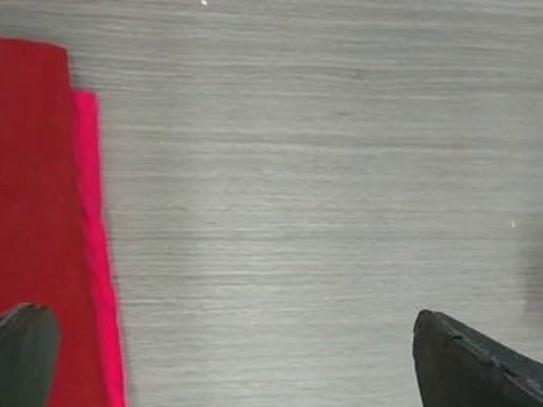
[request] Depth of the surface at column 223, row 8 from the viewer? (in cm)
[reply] 41.6
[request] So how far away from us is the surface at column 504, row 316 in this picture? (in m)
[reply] 0.451
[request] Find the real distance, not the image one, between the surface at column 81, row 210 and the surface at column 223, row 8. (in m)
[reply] 0.162
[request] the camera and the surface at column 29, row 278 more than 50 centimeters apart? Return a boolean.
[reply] false
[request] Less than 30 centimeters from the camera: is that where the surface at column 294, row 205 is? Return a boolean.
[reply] false
